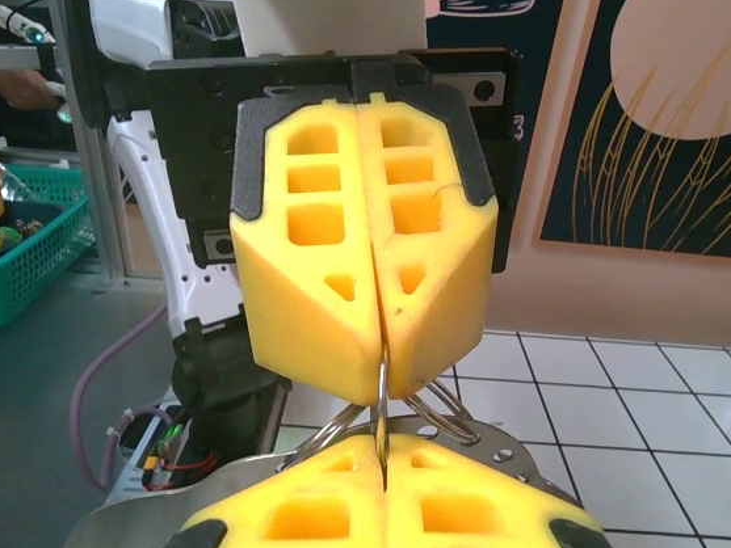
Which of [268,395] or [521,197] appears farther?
[521,197]

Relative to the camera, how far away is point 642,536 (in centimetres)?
45.9

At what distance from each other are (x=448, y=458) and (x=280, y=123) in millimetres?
78

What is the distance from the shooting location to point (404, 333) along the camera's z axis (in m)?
0.082

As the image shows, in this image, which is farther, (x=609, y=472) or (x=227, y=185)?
(x=609, y=472)

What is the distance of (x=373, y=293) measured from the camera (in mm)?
86

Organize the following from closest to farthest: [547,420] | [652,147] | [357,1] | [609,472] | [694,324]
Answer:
[357,1]
[609,472]
[547,420]
[652,147]
[694,324]

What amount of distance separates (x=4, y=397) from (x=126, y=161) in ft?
1.014

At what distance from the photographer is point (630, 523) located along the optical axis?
1.543 ft

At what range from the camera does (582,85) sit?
2.115 feet

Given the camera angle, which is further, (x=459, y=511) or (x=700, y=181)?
(x=700, y=181)

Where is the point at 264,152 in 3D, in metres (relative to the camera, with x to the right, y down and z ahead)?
(-0.021, -0.025, 0.109)

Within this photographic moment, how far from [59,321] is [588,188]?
2.388 feet

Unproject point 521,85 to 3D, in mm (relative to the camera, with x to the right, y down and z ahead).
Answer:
(197, -238, 649)

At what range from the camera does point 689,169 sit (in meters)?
0.689

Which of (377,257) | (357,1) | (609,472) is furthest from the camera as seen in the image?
(609,472)

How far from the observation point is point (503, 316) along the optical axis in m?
0.808

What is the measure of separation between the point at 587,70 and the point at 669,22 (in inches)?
4.06

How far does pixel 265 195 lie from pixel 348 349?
0.035 meters

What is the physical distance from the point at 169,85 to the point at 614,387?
0.651 m

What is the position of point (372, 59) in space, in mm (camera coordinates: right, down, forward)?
(2, -56, 135)

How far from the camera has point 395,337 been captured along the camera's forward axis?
82 mm

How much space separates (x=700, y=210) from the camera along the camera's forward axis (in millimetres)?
714
